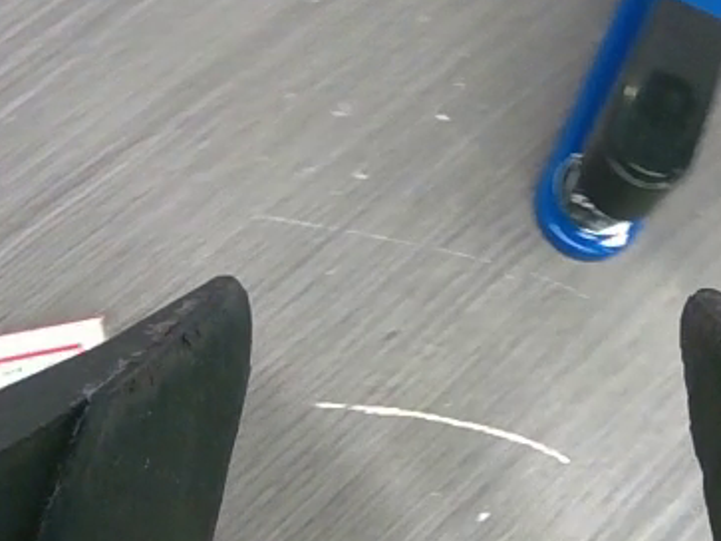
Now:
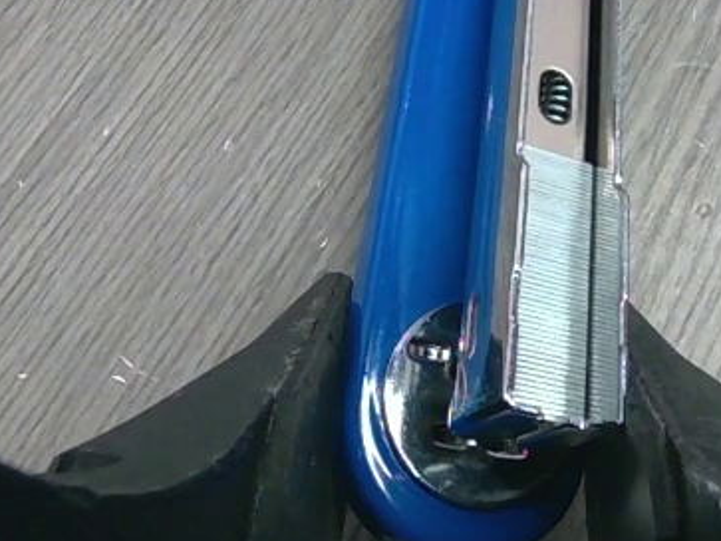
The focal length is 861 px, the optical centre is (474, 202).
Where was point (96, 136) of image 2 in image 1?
out of view
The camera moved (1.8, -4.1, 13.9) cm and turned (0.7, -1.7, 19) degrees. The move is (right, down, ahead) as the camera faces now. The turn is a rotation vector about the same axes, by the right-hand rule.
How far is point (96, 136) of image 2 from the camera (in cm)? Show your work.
In image 1: out of view, so can't triangulate
Depth by eye ≈ 16.2 cm
